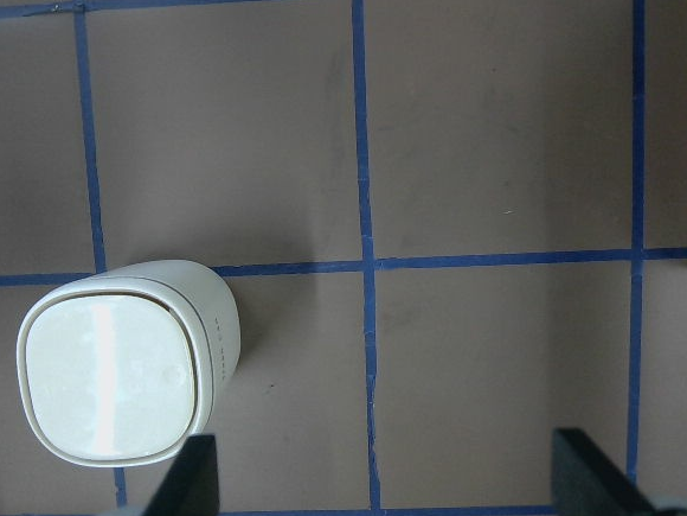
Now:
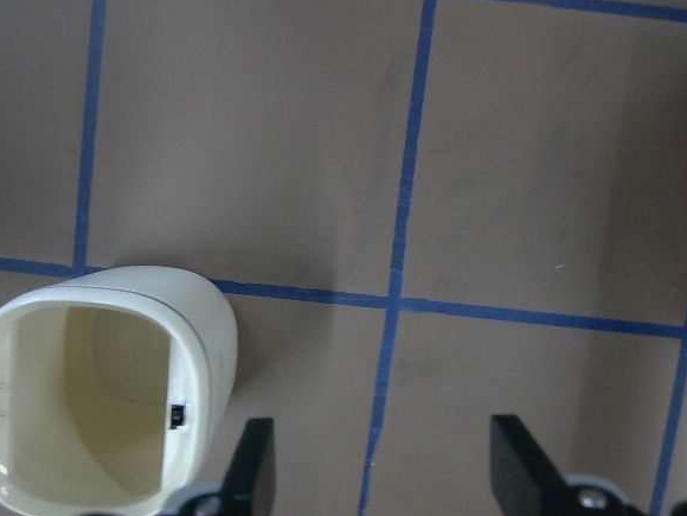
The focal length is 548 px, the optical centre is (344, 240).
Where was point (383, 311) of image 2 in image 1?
[360, 273]
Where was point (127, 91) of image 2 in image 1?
[117, 120]
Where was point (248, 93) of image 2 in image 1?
[216, 104]
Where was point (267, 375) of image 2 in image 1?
[270, 342]
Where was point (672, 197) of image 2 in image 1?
[600, 135]
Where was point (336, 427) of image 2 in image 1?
[337, 379]
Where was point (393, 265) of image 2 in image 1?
[363, 232]
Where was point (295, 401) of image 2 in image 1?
[298, 361]
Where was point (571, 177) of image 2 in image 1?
[506, 132]
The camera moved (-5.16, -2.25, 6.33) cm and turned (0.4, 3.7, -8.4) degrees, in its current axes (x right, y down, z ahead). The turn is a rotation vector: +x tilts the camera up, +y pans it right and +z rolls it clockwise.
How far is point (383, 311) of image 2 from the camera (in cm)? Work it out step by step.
Match in image 1: (360, 273)
Lens distortion: small
With the camera's turn undone = (360, 273) rotated by (-0.4, -3.7, 8.4) degrees = (319, 276)
Disparity in x = 319 - 383 = -64 px
Pixels from centre = 319 - 344 = -25 px
Depth = (focal length · move right - pixels from centre · move ahead) / disparity = (548 · (-5.16) - (-25) · 6.33) / (-64) = (-2827.68 - (-158.25)) / (-64) = -2669.43 / (-64) = 41.7 cm
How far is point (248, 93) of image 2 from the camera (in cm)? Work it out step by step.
Match in image 1: (216, 104)
Lens distortion: small
With the camera's turn undone = (216, 104) rotated by (-0.4, -3.7, 8.4) degrees = (200, 86)
Disparity in x = 200 - 248 = -48 px
Pixels from centre = 200 - 344 = -144 px
Depth = (focal length · move right - pixels from centre · move ahead) / disparity = (548 · (-5.16) - (-144) · 6.33) / (-48) = (-2827.68 - (-911.52)) / (-48) = -1916.16 / (-48) = 39.9 cm
